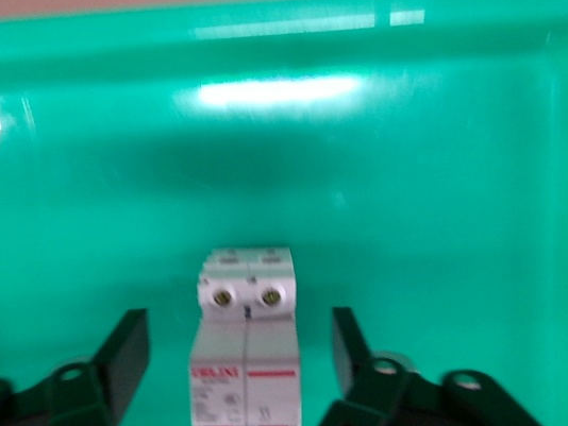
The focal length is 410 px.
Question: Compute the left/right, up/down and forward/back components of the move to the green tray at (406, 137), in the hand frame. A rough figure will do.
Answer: 7 centimeters right, 7 centimeters up and 3 centimeters forward to get there.

